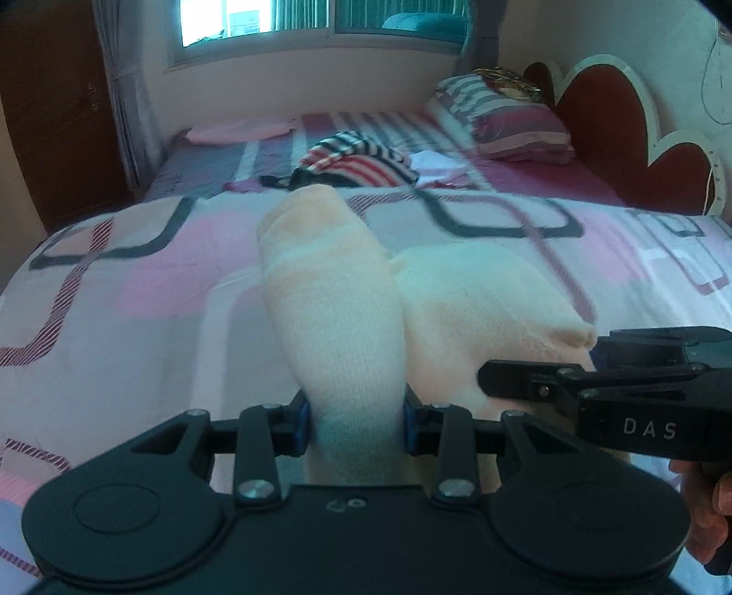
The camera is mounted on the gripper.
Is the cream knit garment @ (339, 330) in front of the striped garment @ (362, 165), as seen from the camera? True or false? true
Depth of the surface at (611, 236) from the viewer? ~41.1 cm
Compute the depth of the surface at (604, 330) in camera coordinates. ~28.1 cm
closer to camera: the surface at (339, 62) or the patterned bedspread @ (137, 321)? the patterned bedspread @ (137, 321)
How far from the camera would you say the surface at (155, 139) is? ~141.2 cm
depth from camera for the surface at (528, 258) ~35.1 cm
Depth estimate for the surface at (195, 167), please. ~113.9 cm
